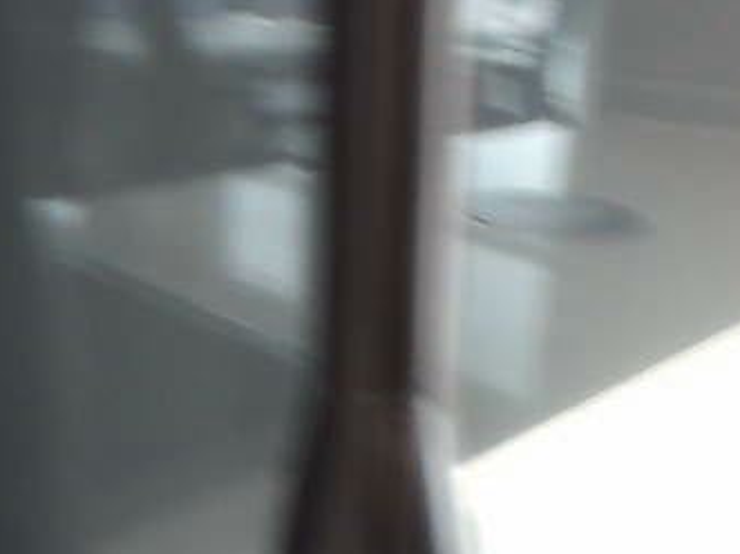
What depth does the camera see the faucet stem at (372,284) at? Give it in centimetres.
18.2
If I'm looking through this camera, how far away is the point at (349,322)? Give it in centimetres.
18.5
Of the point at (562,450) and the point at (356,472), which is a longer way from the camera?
point at (562,450)
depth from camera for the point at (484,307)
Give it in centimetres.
32.9
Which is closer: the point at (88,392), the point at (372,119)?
point at (372,119)
